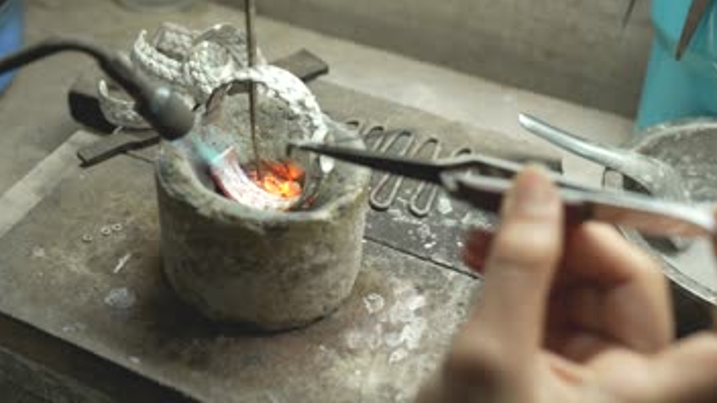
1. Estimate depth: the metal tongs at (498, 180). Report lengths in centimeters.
Close to 50 cm.
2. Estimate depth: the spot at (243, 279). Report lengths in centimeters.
Close to 57 cm.
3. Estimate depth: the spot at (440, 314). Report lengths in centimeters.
Close to 61 cm.
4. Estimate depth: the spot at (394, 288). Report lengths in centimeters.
Close to 62 cm.
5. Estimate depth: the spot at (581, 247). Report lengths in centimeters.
Close to 49 cm.
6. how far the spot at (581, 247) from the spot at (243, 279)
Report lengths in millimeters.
153 mm or so.
